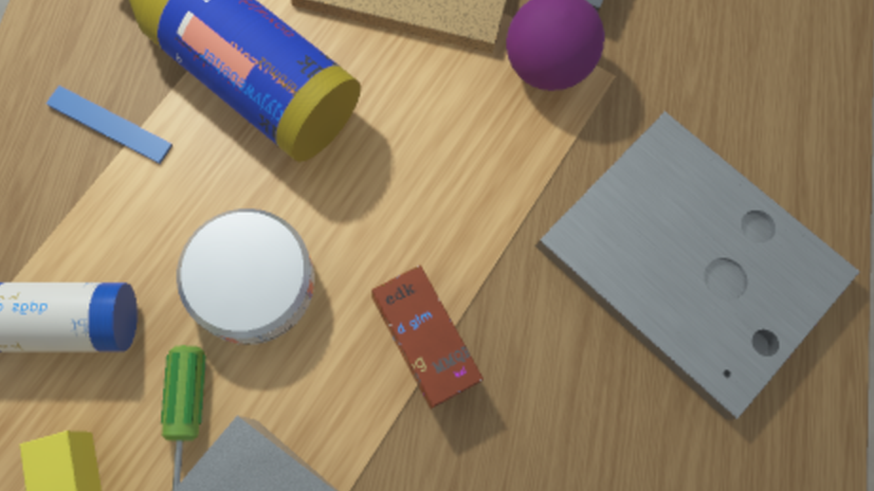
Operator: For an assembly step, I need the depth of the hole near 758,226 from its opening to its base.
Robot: 0.6 cm.
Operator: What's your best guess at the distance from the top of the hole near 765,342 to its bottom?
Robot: 1.3 cm.
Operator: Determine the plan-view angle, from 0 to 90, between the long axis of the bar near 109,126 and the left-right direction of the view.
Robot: 27 degrees.
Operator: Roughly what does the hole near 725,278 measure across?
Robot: 2.9 cm.
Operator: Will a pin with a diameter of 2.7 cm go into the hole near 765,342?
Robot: Nope.
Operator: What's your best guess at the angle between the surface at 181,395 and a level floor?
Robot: 8 degrees.
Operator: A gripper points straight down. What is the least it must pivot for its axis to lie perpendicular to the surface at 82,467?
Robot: 89 degrees.
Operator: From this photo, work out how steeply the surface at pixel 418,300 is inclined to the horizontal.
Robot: 0 degrees.
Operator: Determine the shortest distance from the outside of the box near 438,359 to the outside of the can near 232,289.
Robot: 3.9 cm.
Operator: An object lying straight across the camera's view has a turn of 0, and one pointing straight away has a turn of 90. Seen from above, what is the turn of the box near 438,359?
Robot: 61 degrees.
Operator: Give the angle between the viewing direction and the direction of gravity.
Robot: 17 degrees.
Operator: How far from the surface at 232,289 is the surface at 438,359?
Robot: 13.6 cm.
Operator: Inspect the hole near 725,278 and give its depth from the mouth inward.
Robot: 0.4 cm.
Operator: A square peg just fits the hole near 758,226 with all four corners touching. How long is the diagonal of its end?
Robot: 2.3 cm.
